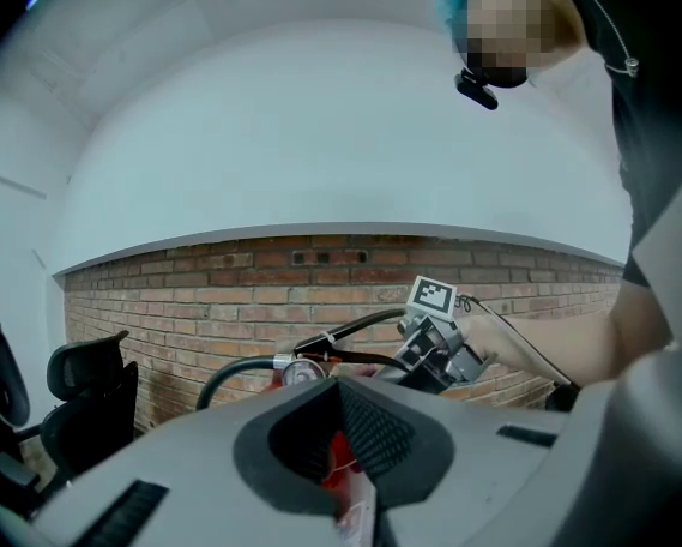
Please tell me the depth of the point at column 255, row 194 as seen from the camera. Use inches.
16.6 in.
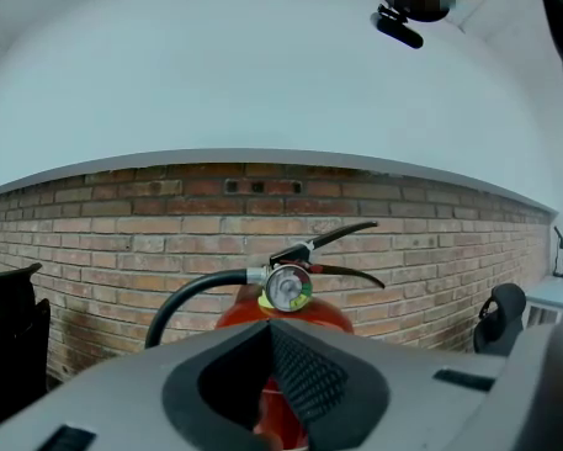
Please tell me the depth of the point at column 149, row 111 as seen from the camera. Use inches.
14.5 in.
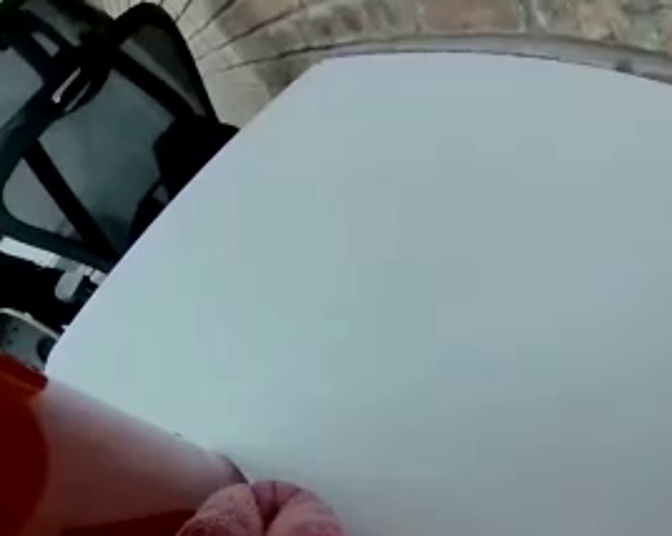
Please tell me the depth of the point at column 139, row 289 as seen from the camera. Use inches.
15.2 in.
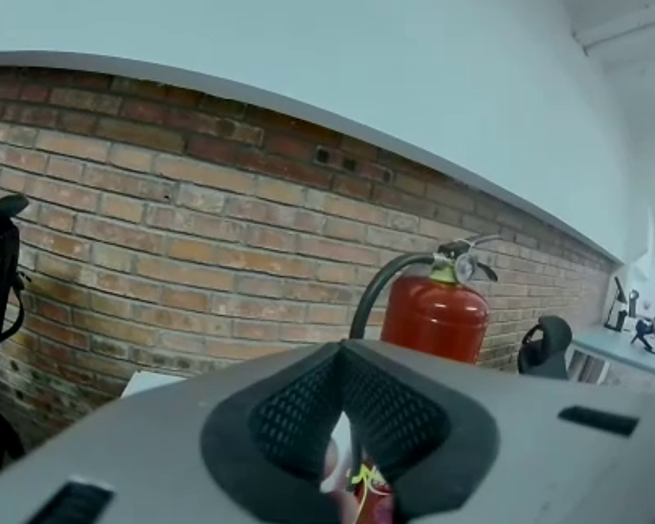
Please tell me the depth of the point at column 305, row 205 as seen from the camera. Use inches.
23.4 in.
